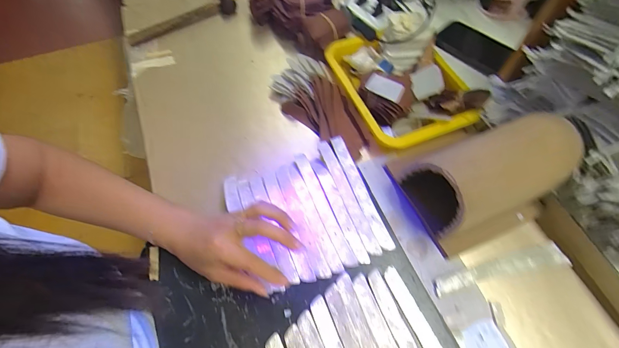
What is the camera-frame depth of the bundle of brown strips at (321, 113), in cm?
52.8
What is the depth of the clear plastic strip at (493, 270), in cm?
40.6
